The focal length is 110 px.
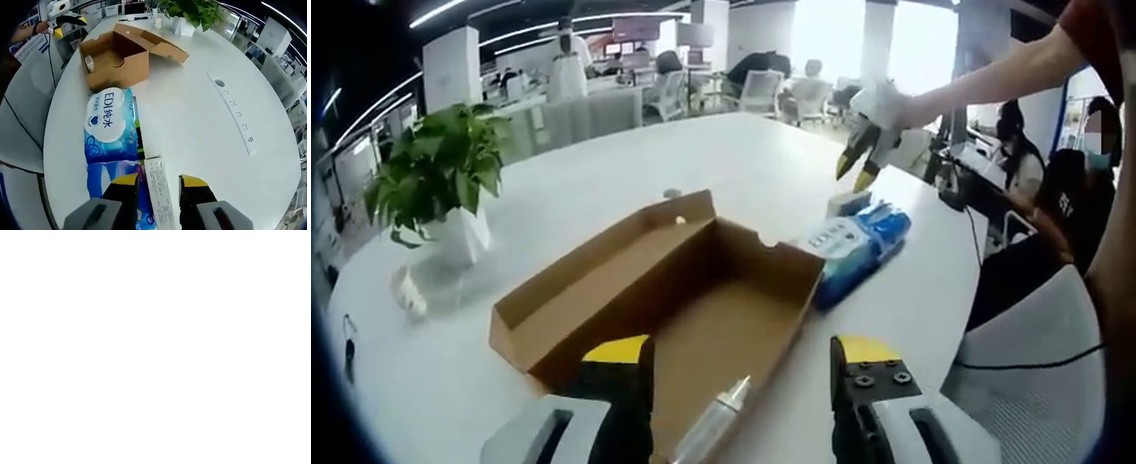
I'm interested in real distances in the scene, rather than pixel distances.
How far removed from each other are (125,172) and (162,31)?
750 mm

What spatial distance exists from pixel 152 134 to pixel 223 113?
0.20 metres

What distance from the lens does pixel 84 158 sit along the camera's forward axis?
193 mm

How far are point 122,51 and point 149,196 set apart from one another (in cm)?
43.7

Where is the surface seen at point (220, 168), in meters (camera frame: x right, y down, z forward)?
(0.145, 0.114, 0.190)

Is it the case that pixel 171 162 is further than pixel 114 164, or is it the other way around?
pixel 171 162

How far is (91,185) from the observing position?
12.1cm

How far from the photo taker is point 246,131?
0.24m

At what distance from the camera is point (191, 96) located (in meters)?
0.28

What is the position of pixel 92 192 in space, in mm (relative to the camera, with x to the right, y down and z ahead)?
(-92, 110, 116)

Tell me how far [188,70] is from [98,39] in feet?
1.25

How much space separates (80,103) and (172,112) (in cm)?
25.2

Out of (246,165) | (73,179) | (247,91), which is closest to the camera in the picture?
(73,179)

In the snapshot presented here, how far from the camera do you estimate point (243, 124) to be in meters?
0.25

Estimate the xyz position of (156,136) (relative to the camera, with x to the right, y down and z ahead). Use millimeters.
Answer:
(6, 45, 224)

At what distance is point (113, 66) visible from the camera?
21.0 cm

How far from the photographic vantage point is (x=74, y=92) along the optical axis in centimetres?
28.7

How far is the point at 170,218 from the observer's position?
0.327 feet

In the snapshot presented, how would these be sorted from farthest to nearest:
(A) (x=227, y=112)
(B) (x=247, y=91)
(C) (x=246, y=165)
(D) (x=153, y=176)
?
(B) (x=247, y=91) → (A) (x=227, y=112) → (C) (x=246, y=165) → (D) (x=153, y=176)

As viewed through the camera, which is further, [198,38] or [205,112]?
[198,38]

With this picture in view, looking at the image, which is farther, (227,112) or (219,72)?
(219,72)

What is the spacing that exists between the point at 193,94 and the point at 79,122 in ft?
1.01

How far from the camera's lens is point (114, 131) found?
156 millimetres
